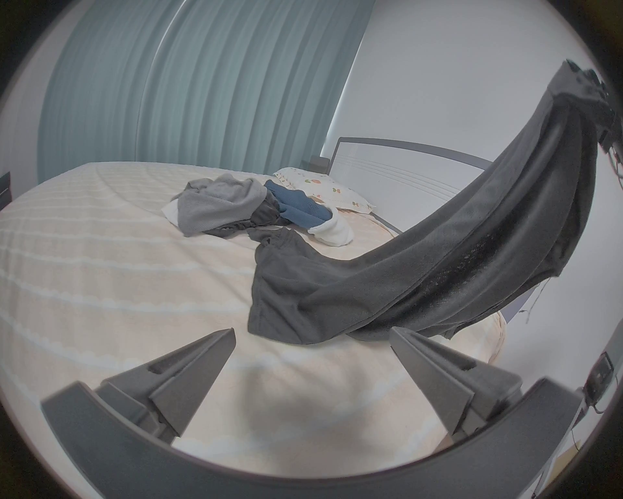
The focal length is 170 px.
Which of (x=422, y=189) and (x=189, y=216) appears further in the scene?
(x=422, y=189)

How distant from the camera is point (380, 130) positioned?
877 mm

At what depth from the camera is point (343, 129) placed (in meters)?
1.22

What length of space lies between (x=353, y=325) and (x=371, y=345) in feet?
0.25

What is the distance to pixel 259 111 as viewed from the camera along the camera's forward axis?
3.743 ft

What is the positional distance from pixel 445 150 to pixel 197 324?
941mm

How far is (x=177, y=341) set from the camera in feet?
0.44

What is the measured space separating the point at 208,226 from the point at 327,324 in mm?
277

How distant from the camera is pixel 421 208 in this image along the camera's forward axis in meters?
0.65

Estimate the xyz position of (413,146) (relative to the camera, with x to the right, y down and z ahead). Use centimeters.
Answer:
(50.2, -50.8, 67.0)

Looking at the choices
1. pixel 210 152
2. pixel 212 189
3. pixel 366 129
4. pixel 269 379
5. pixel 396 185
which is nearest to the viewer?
pixel 269 379

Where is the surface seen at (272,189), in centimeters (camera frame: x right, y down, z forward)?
(-10.8, -16.7, 44.9)

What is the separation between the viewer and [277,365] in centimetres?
15.4

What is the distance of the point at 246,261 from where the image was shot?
0.28 m

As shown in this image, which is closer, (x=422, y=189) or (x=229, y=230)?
(x=229, y=230)

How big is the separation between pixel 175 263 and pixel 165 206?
18.3cm

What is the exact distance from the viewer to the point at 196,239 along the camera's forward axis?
28.6 cm

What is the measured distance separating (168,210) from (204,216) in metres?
0.11

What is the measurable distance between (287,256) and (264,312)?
0.11m

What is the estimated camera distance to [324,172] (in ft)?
4.60

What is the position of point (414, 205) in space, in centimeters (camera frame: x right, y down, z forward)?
(47.1, -19.8, 68.2)

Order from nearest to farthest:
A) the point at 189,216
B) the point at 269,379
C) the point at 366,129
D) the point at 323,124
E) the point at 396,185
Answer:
the point at 269,379
the point at 189,216
the point at 396,185
the point at 366,129
the point at 323,124

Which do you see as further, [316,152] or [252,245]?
[316,152]
